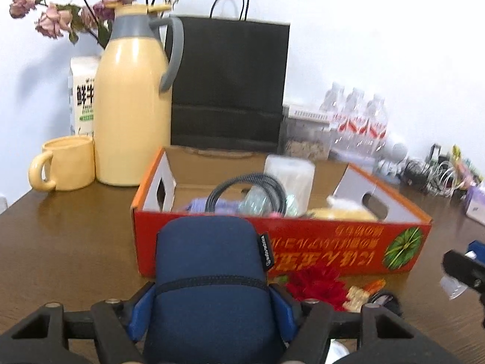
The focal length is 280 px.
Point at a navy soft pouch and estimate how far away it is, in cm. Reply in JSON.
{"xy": [211, 312], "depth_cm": 11.9}
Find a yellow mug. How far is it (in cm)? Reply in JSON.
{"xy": [65, 158], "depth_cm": 39.6}
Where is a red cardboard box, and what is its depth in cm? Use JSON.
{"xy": [181, 175], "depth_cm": 43.8}
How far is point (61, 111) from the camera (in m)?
0.622
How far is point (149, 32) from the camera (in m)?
0.363
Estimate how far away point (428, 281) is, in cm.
26.4
